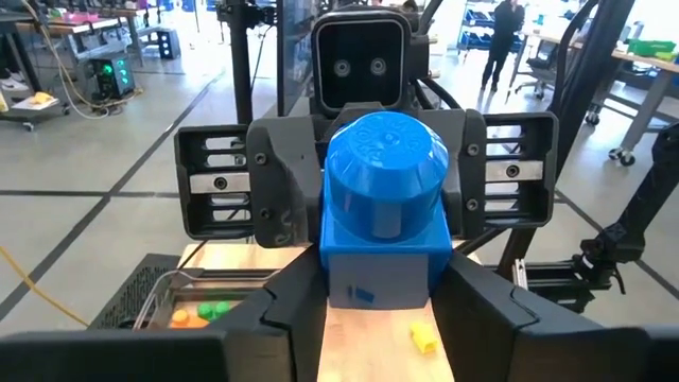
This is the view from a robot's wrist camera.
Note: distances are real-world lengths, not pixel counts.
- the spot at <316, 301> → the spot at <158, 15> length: 6.4 metres
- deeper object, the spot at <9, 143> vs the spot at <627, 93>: The spot at <627, 93>
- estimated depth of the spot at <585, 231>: 2.6 metres
